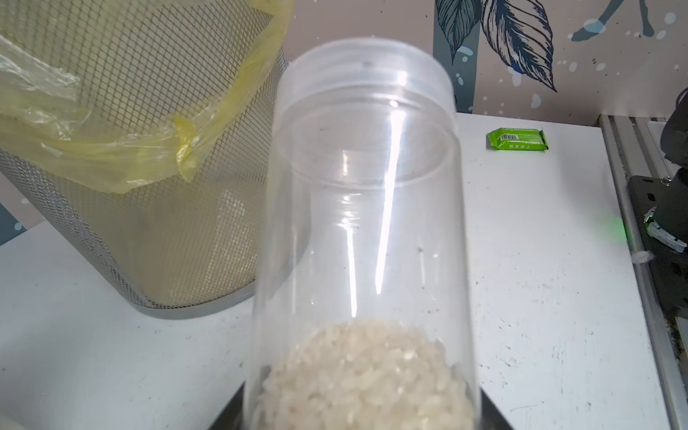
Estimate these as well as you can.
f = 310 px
Estimate how far from the lens the spot at pixel <473, 14> is. Report lengths in centimeters. Round it.
Answer:
around 52 cm
which of the spot at pixel <90, 134> and the spot at pixel <237, 240> does the camera see from farther away
Answer:
the spot at pixel <237, 240>
Estimate the true distance between the spot at pixel <105, 429> and the spot at pixel <237, 240>. Report lengths in centimeters. Round it.
Answer:
around 16 cm
The spot at pixel <473, 14> and the spot at pixel <529, 170>: distance? Report lengths in centimeters. Round it.
Answer:
around 29 cm
Say the depth of the spot at pixel <529, 170>. Report lengths in centimeters. Round it.
Answer:
around 43 cm
camera to the spot at pixel <105, 429> distance pls
Report lengths in centimeters. Round it.
Answer:
around 25 cm
For this image, determine the depth of the spot at pixel <29, 387>. Report lengths in centimeters. Round it.
Answer:
around 28 cm
Report the depth value at the spot at pixel <538, 45>. Report lengths in centimeters. Round it.
Answer:
around 51 cm
